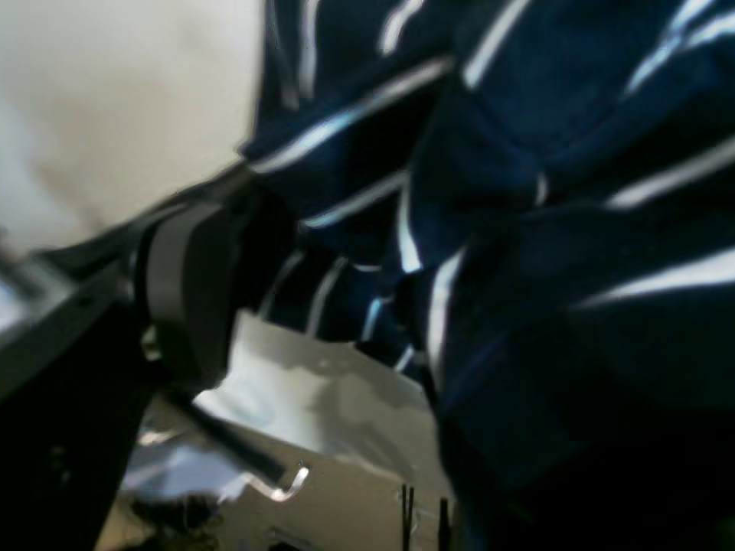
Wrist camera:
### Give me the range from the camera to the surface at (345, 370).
22 centimeters.

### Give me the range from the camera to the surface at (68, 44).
18 centimeters.

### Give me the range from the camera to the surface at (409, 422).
22 centimeters.

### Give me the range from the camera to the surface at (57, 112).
20 centimeters.

